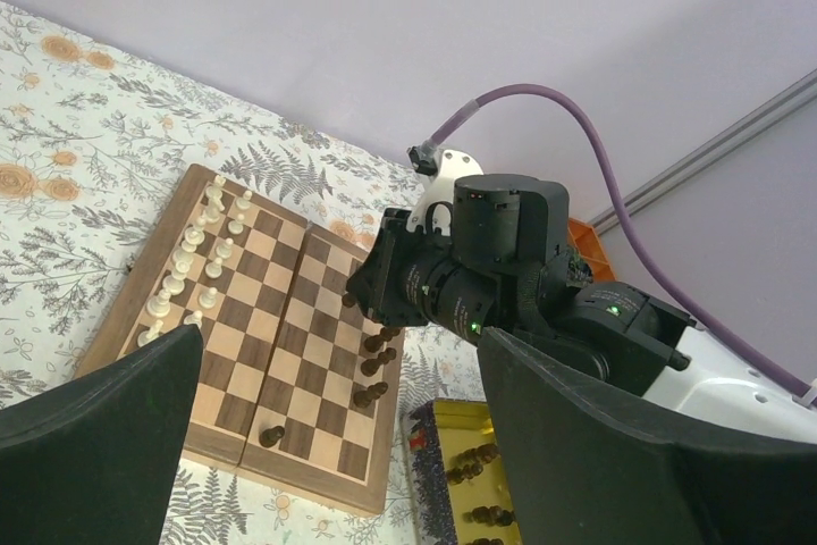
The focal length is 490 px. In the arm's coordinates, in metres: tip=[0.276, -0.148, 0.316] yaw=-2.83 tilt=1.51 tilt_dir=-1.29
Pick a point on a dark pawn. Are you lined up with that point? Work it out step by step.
Dark pawn: at (365, 396)
Spot straight below the gripper: (143, 510)
Gap right in the picture ≈ 0.172 m
Gap up in the picture ≈ 0.111 m
Picture right, in the arm's axes = (cos(yaw), sin(yaw)) = (cos(-2.83), sin(-2.83)) = (-0.952, -0.307)
Picture up, in the arm's axes = (-sin(yaw), cos(yaw)) = (0.307, -0.952)
Move = gap right · picture right + gap up · picture up = 0.172 · (-0.952, -0.307) + 0.111 · (0.307, -0.952) = (-0.130, -0.158) m
New position = tip + move = (0.276, -0.148) + (-0.130, -0.158) = (0.146, -0.306) m
Length of the move = √((-0.130)² + (-0.158)²) = 0.205 m
Lined up (within 0.02 m)? 0.205 ≥ 0.02, so no
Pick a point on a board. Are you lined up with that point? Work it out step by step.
Board: at (281, 379)
Spot straight below the gripper: (143, 510)
Gap right in the picture ≈ 0.091 m
Gap up in the picture ≈ 0.118 m
Picture right, in the arm's axes = (cos(yaw), sin(yaw)) = (cos(-2.83), sin(-2.83)) = (-0.952, -0.307)
Picture up, in the arm's axes = (-sin(yaw), cos(yaw)) = (0.307, -0.952)
Move = gap right · picture right + gap up · picture up = 0.091 · (-0.952, -0.307) + 0.118 · (0.307, -0.952) = (-0.050, -0.140) m
New position = tip + move = (0.276, -0.148) + (-0.050, -0.140) = (0.226, -0.288) m
Length of the move = √((-0.050)² + (-0.140)²) = 0.149 m
Lined up (within 0.02 m)? 0.149 ≥ 0.02, so no
